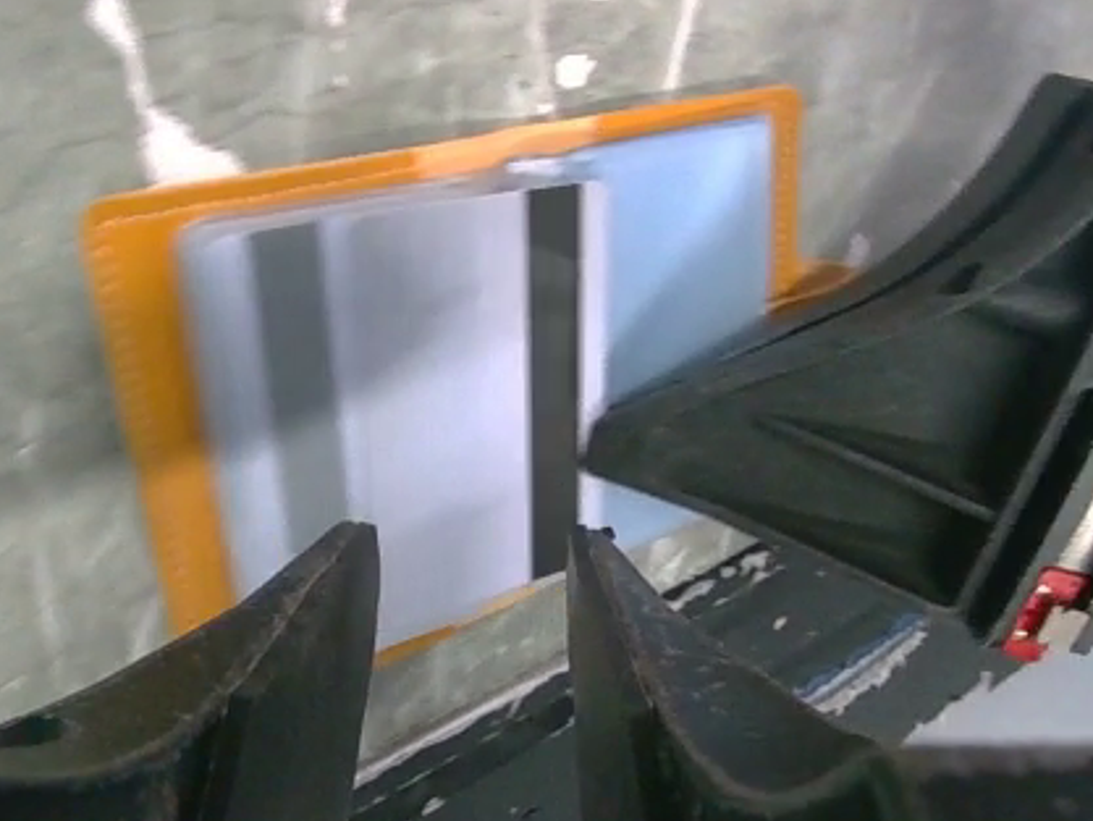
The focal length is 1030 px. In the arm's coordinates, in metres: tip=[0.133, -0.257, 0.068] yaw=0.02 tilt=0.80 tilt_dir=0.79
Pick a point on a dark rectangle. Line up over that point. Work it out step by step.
Dark rectangle: pixel (551, 208)
Where the gripper would land: (352, 449)
Error right in the image ≈ 0.042 m
Error up in the image ≈ 0.040 m
Image right, in the arm's axes = (cos(yaw), sin(yaw)) = (cos(0.02), sin(0.02)) = (1.000, 0.020)
Image up, in the arm's axes = (-sin(yaw), cos(yaw)) = (-0.020, 1.000)
Move = error right * image right + error up * image up = 0.042 * (1.000, 0.020) + 0.040 * (-0.020, 1.000) = (0.041, 0.041) m
New position = tip + move = (0.133, -0.257) + (0.041, 0.041) = (0.174, -0.216) m
Distance to move = sqrt(0.041^2 + 0.041^2) = 0.058 m
Already lined up (within 0.02 m)? 0.058 >= 0.02, so no
